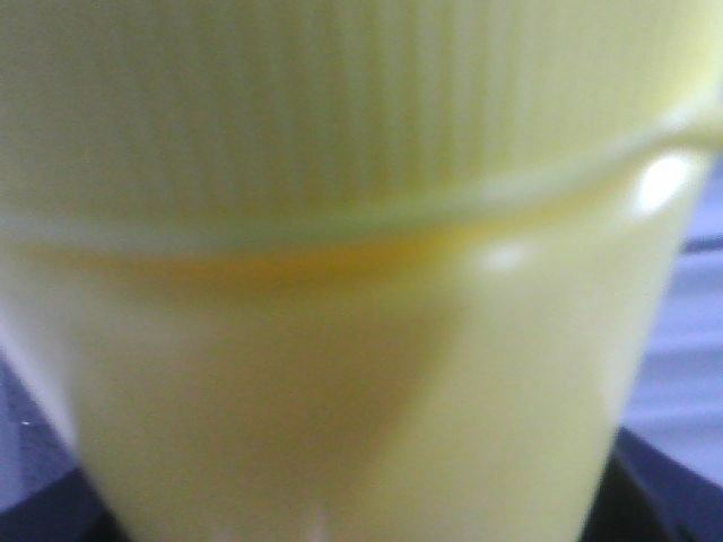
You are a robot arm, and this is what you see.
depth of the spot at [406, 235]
12.6 cm.
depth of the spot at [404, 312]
10.8 cm.
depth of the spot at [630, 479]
6.7 cm.
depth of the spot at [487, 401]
8.8 cm.
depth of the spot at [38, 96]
11.5 cm.
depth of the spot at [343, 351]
9.8 cm.
